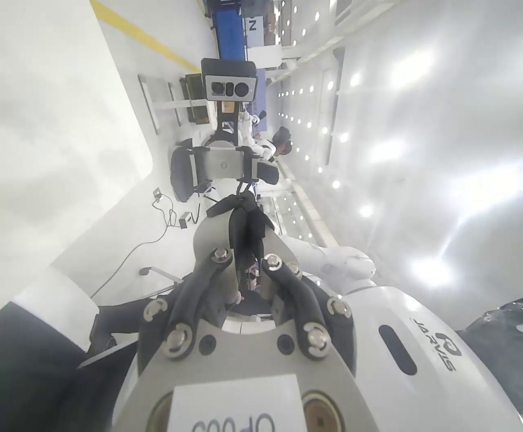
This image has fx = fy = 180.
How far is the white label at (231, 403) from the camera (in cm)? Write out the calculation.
Real span ~ 3.3 cm
Endpoints: (172, 403), (301, 403)
Span in the image = 301 - 172 = 129 px
Distance from the camera = focal length * real span / span in the image = 180 * 3.3 / 129 = 4.6 cm
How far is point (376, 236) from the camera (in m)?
4.42
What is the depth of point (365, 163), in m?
4.48
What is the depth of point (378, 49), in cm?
387.6
